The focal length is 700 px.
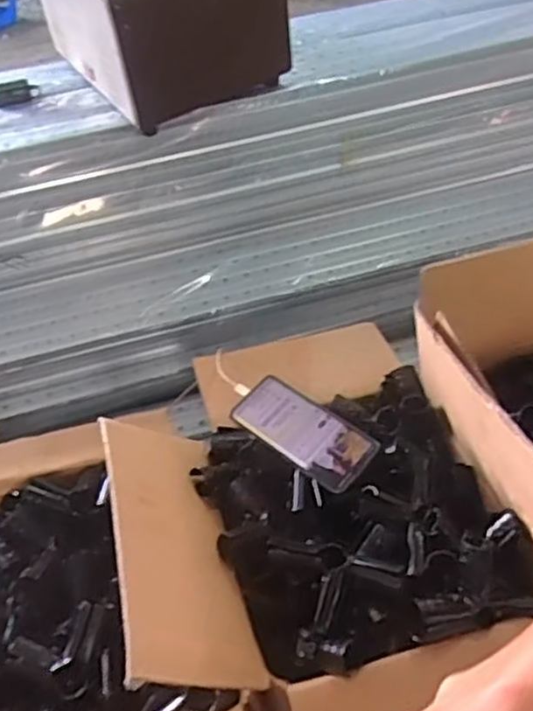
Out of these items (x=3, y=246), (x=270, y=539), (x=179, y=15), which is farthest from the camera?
(x=3, y=246)

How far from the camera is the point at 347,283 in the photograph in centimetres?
114.4

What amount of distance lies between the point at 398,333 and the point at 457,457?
1.343ft

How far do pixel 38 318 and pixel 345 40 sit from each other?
2.311ft

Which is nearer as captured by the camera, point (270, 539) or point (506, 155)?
point (270, 539)

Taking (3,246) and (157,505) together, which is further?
(3,246)

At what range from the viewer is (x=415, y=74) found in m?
1.14

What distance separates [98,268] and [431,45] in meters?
0.68

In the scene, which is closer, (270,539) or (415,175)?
(270,539)

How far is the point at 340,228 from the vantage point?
120.7 cm

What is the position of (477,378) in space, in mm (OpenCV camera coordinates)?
(211, 21, 718)

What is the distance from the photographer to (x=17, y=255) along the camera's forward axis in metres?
1.09

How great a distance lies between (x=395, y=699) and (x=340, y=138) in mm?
838

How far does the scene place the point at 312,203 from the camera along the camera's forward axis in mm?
1209

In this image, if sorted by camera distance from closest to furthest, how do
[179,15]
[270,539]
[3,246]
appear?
1. [270,539]
2. [179,15]
3. [3,246]

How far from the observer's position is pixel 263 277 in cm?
112.3

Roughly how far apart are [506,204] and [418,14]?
0.39m

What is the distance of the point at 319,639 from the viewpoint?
0.66 meters

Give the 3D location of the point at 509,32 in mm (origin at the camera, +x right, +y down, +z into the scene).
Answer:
(413, -549, 1168)

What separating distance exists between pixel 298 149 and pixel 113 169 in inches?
12.14

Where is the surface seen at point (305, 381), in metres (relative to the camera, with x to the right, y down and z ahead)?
(0.052, 0.034, 0.950)

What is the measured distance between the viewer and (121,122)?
3.350ft

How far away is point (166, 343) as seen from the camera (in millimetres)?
1113
